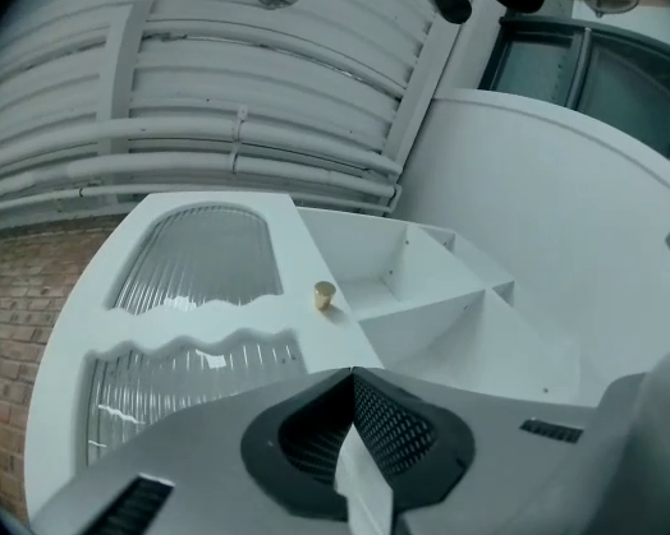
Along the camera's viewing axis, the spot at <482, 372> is 37 centimeters out.
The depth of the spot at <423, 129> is 117 centimeters.
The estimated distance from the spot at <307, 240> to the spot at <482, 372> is 53 centimeters.
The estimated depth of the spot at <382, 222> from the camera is 56 centimeters.
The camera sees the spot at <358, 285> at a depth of 67 centimeters.
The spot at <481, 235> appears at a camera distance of 88 centimeters.
